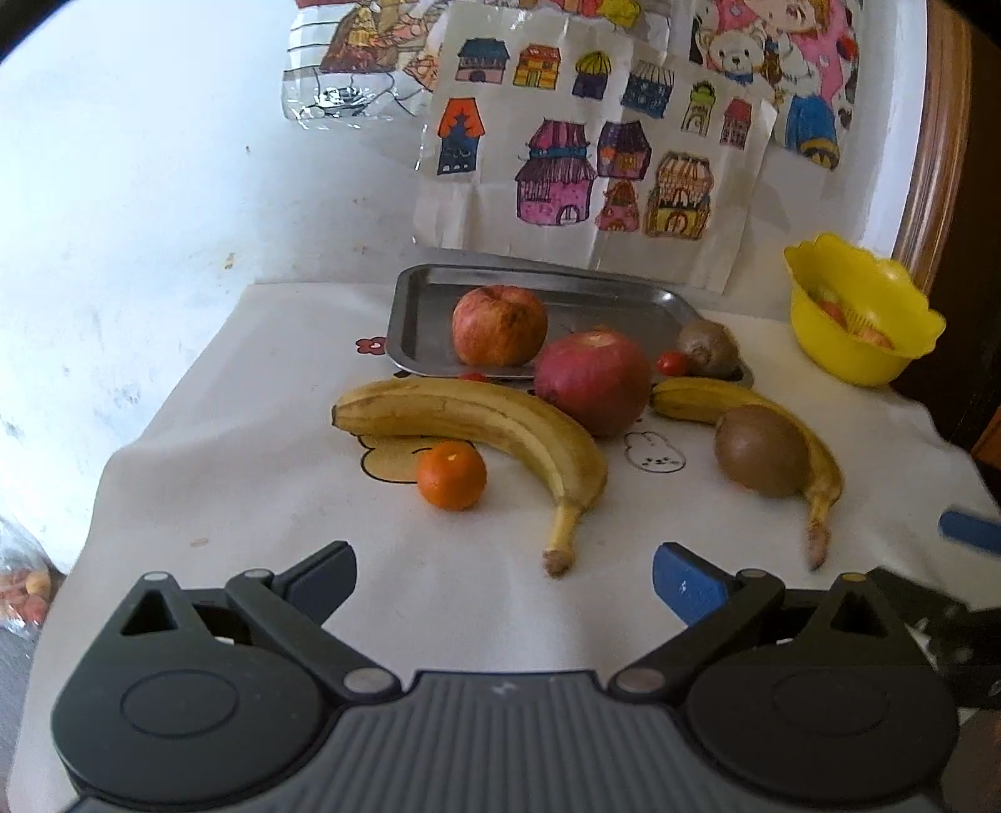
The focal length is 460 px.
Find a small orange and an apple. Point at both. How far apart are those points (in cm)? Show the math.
Small orange: pixel (450, 469), depth ~ 21.2 cm
Apple: pixel (498, 323), depth ~ 29.6 cm
Difference across the image ~ 9.2 cm
Depth difference = 29.6 - 21.2 = 8.4 cm
Total distance = sqrt(difference across the image**2 + depth difference**2) = sqrt(9.2**2 + 8.4**2) = 12.5 cm
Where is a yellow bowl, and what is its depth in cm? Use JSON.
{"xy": [874, 289], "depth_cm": 45.0}
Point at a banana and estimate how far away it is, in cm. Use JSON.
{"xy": [512, 421], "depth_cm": 24.0}
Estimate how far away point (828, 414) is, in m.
0.361
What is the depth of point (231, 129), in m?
0.324
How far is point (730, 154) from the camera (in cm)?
40.8
